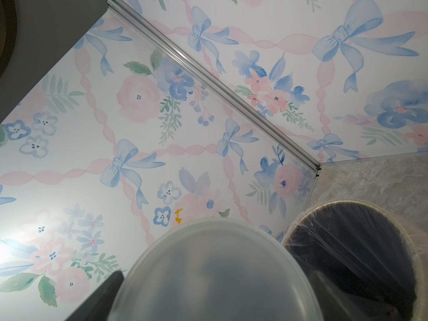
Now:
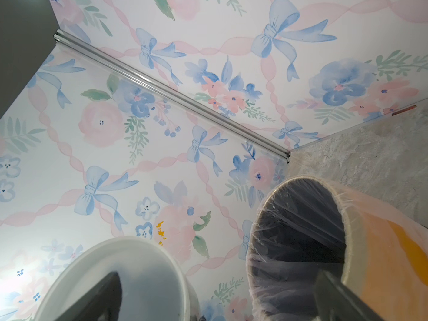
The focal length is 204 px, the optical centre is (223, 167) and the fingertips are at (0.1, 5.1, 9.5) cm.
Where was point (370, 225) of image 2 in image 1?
out of view
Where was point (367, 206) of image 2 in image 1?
out of view
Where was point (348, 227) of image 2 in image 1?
[422, 277]
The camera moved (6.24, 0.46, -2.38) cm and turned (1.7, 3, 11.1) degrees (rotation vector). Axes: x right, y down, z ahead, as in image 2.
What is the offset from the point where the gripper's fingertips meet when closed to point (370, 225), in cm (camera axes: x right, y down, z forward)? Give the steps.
In image 1: out of view, so can't triangulate
Depth by eye ≈ 25.0 cm
Right of the camera ≈ 18.2 cm
Down from the camera ≈ 6.6 cm
Offset = (right, down, depth) - fingertips = (18.2, 6.6, 25.0) - (0.1, 5.1, 9.5) = (18.1, 1.5, 15.5) cm
Would the fingertips close on that exact spot? no
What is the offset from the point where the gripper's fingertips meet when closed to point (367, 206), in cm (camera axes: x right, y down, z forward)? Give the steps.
In image 1: out of view, so can't triangulate
Depth by eye ≈ 26.4 cm
Right of the camera ≈ 18.8 cm
Down from the camera ≈ 4.7 cm
Offset = (right, down, depth) - fingertips = (18.8, 4.7, 26.4) - (0.1, 5.1, 9.5) = (18.7, -0.4, 16.9) cm
Would the fingertips close on that exact spot? no
